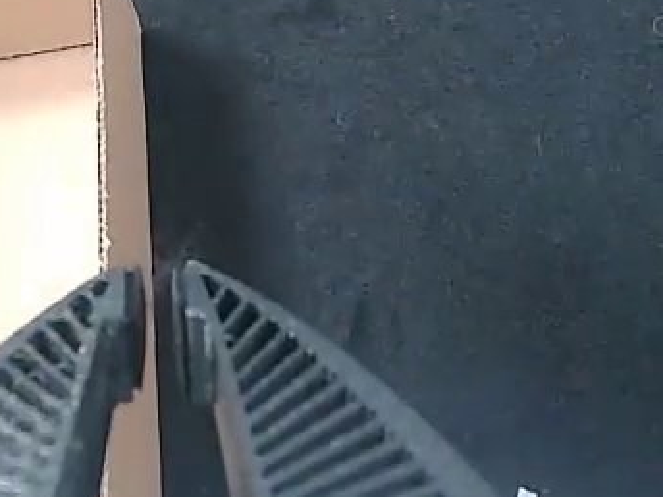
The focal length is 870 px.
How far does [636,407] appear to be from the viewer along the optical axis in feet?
0.667

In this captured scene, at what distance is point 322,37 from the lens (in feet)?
0.812

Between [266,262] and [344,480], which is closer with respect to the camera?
[344,480]

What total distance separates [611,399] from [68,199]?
14.1cm

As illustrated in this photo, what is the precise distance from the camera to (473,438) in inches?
8.01

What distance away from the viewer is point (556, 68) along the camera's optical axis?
23.7 cm

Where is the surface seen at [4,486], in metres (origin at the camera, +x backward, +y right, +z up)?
(-0.092, -0.035, -0.025)

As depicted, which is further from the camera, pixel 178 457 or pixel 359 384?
pixel 178 457

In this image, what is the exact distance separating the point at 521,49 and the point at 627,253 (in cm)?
6.2

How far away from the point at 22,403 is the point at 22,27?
16.5cm

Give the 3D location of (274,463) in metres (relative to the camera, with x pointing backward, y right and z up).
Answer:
(-0.098, -0.006, -0.024)

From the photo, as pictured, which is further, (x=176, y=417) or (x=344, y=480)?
(x=176, y=417)

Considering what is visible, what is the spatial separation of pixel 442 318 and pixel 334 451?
118 mm

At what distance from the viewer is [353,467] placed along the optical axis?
0.319 feet

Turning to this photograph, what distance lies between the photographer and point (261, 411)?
0.106m

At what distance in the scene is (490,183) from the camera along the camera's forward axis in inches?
8.90

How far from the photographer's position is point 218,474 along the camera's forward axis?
0.665 feet

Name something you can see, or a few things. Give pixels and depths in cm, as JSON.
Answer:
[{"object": "bare table", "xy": [488, 14], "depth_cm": 24.5}]
